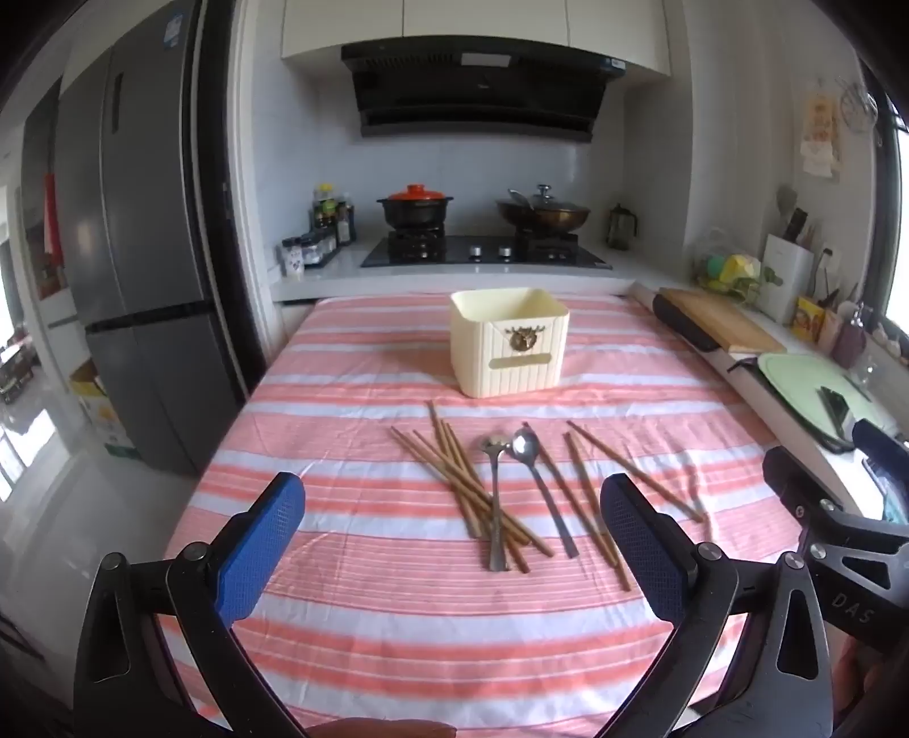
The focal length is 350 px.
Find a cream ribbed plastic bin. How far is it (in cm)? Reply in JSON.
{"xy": [506, 334], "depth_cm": 46.8}
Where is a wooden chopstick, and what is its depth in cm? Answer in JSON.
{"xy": [617, 457], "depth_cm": 40.5}
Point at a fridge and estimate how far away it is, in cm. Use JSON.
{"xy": [178, 242], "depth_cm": 70.2}
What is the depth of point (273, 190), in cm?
81.1
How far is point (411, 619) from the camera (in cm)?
24.8
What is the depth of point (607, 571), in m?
0.278
